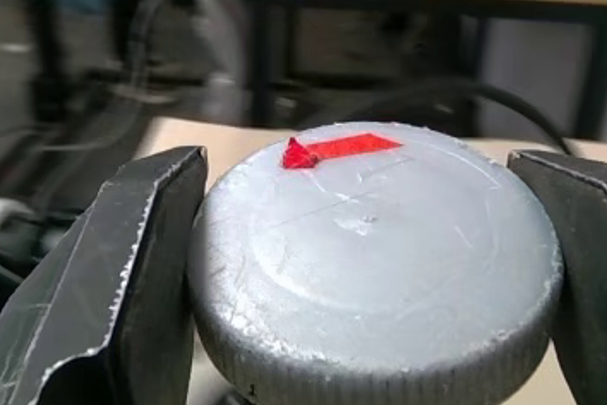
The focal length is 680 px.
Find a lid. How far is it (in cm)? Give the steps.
Pixel: (372, 273)
Opposite edges: (189, 279), (558, 279)
Span in pixels = 558 - 189 = 369 px
Actual span ≈ 4.4 cm
Depth = focal length × actual span / span in pixels = 680 × 4.4 / 369 = 8.1 cm
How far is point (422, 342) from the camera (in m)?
0.071
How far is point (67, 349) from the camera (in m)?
0.060
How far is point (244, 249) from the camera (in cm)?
8.5
